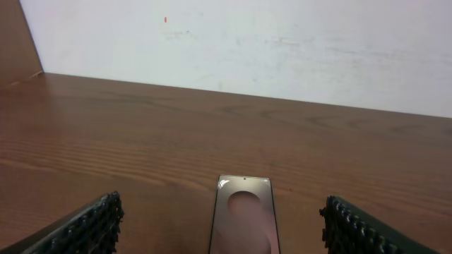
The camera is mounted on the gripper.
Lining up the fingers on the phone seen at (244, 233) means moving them 2 cm right and 16 cm down.
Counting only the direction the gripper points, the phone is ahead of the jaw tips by 12 cm.
